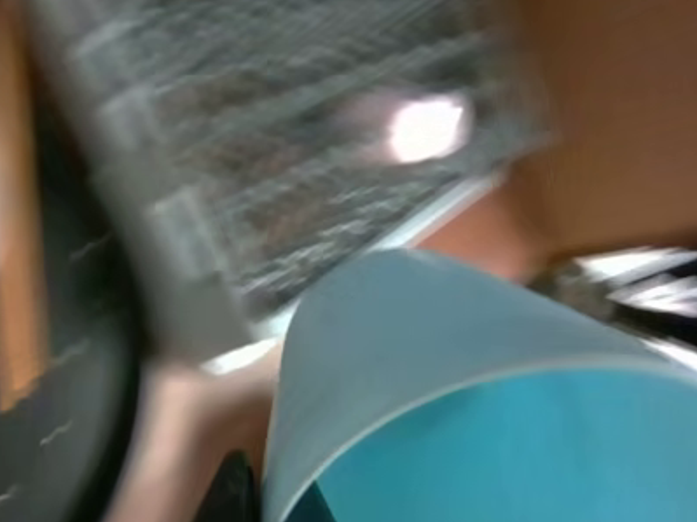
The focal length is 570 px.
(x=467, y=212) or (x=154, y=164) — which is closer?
(x=154, y=164)

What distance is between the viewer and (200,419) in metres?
0.418

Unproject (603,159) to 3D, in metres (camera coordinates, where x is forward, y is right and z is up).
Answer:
(0.795, 0.328, 0.131)

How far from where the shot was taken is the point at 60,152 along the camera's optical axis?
1.196 ft

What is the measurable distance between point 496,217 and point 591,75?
206mm

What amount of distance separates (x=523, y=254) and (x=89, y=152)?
0.654 m

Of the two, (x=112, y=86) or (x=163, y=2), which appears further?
(x=163, y=2)

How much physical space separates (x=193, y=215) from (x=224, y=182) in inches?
4.03

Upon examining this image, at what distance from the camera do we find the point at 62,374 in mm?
342

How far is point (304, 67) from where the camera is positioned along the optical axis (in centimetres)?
54.3

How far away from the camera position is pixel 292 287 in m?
0.492

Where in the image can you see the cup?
[530,435]

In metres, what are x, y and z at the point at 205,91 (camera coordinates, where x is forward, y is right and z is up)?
(0.457, -0.118, 0.139)

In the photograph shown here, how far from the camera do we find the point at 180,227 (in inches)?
14.22

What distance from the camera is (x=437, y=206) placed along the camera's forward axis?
2.224 ft

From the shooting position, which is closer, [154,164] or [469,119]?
[154,164]

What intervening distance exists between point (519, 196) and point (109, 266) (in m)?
0.664

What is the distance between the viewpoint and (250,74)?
496 millimetres
